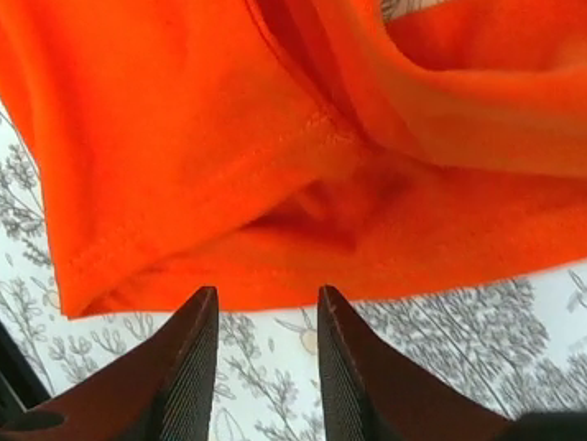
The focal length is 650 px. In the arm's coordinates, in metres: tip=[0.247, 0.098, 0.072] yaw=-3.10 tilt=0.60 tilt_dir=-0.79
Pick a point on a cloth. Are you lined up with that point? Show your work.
Cloth: at (528, 124)
Where the gripper would land if lowered straight down: (351, 204)
Offset right in the picture ~ 0.048 m
Offset up in the picture ~ 0.041 m
Picture right, in the arm's axes = (cos(yaw), sin(yaw)) = (cos(-3.10), sin(-3.10)) = (-0.999, -0.042)
Picture up, in the arm's axes = (-sin(yaw), cos(yaw)) = (0.042, -0.999)
Move = offset right * picture right + offset up * picture up = 0.048 * (-0.999, -0.042) + 0.041 * (0.042, -0.999) = (-0.046, -0.043) m
Target = tip + move = (0.247, 0.098) + (-0.046, -0.043) = (0.201, 0.055) m
Length of the move = sqrt((-0.046)**2 + (-0.043)**2) = 0.063 m
Lined up (within 0.02 m)? 0.063 >= 0.02, so no
